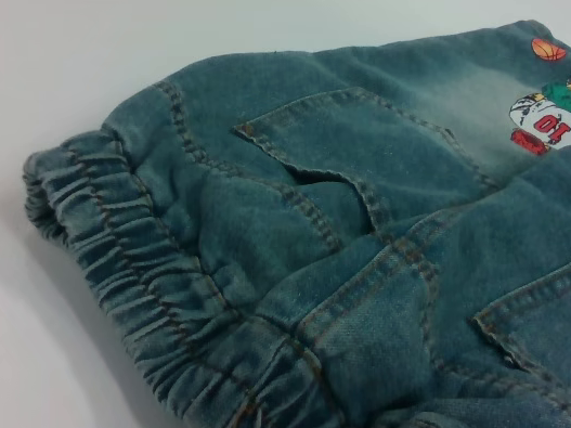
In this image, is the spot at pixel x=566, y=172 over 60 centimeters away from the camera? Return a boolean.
false
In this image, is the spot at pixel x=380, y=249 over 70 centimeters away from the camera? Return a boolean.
false
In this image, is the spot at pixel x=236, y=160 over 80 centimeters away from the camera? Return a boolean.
false
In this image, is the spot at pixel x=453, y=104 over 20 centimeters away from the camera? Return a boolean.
true
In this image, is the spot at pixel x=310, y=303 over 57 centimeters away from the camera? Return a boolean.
false
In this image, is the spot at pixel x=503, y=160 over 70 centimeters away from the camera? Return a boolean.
false
